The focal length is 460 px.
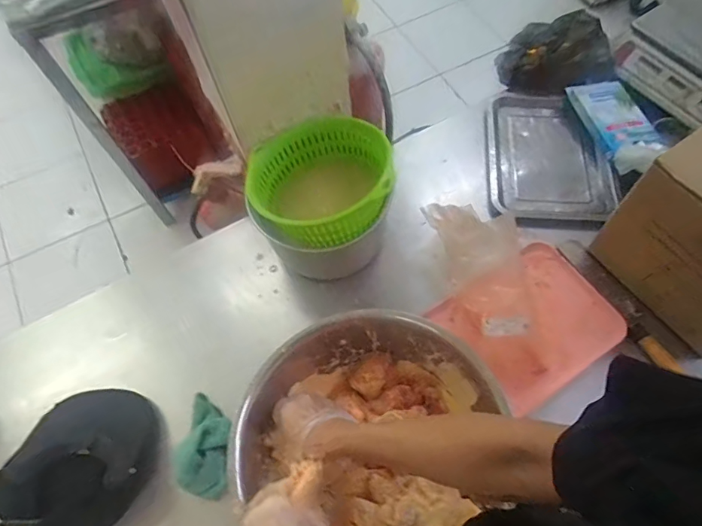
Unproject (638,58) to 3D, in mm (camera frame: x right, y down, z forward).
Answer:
(572, -406, 896)

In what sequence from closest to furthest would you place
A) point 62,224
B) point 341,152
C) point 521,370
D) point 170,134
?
point 521,370
point 341,152
point 170,134
point 62,224

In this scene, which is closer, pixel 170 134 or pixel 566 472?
pixel 566 472

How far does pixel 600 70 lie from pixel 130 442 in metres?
1.12

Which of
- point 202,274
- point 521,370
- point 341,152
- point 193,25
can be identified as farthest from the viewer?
point 202,274

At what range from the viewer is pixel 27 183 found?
2.05 metres

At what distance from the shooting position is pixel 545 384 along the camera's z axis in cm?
69.7

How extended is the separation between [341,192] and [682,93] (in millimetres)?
677

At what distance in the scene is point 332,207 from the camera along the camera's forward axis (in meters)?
0.80

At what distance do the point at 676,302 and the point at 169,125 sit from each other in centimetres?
162.5

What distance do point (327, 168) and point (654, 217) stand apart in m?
0.50

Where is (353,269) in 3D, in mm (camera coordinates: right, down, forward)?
(5, 13, 827)

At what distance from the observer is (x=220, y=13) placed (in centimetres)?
56.5

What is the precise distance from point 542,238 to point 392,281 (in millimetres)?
296

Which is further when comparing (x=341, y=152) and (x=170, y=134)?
(x=170, y=134)

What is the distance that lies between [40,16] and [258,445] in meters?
1.16

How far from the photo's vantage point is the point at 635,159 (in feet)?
2.59

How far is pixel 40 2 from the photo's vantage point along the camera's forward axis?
1147 mm

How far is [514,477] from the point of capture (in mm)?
408

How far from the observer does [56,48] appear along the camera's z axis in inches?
67.77

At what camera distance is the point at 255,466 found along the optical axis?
608 mm

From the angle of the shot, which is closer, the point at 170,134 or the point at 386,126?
the point at 386,126

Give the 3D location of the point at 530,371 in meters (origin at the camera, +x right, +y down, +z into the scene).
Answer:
(0.283, 0.170, 0.696)
